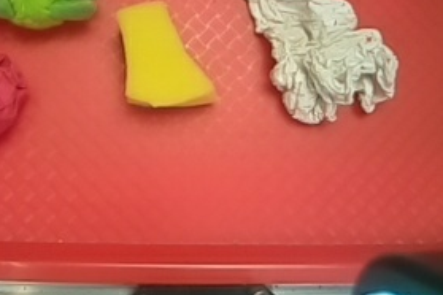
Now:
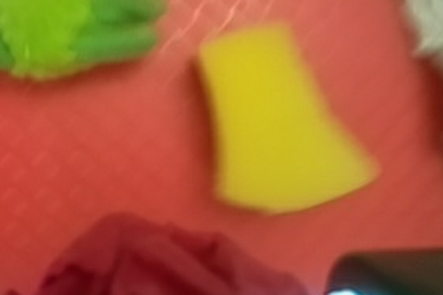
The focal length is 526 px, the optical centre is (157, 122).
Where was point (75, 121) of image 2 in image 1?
[47, 61]
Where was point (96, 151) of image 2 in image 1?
[58, 80]
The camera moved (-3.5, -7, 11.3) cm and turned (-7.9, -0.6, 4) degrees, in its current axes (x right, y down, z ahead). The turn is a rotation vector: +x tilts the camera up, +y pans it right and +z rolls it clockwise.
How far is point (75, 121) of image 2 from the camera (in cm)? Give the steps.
Same point in image 1: (47, 61)
Lens distortion: small
Corrected for the turn = (47, 61) rotated by (7.9, 0.6, -4) degrees = (43, -6)
Parallax in y = -6 - 121 = -127 px
Pixels from centre = -6 - 122 = -128 px
Depth = (focal length * move down - pixels from centre * move ahead) / parallax = (526 * (-7) - (-128) * 11.3) / (-127) = (-3682 - (-1446.4)) / (-127) = -2235.6 / (-127) = 17.6 cm
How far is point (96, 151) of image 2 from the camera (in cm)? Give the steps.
Same point in image 1: (58, 80)
Lens distortion: small
Corrected for the turn = (58, 80) rotated by (7.9, 0.6, -4) degrees = (56, 13)
Parallax in y = 13 - 151 = -138 px
Pixels from centre = 13 - 122 = -109 px
Depth = (focal length * move down - pixels from centre * move ahead) / parallax = (526 * (-7) - (-109) * 11.3) / (-138) = (-3682 - (-1231.7)) / (-138) = -2450.3 / (-138) = 17.8 cm
